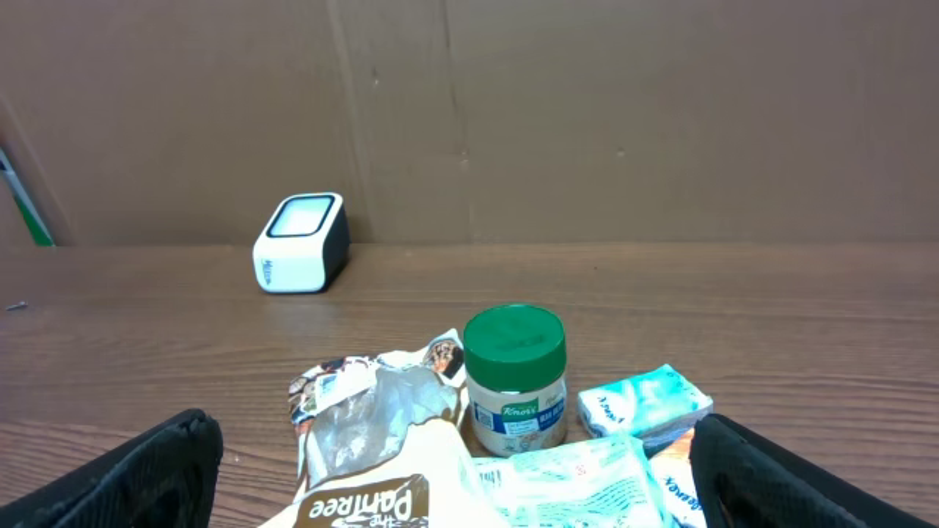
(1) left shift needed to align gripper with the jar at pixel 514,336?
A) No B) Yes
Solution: A
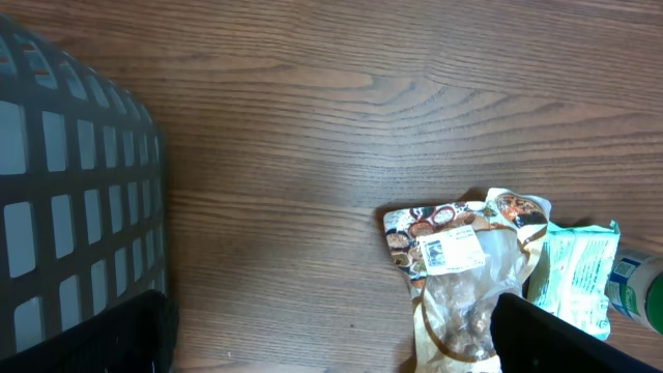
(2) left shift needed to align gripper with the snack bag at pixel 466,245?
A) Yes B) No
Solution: B
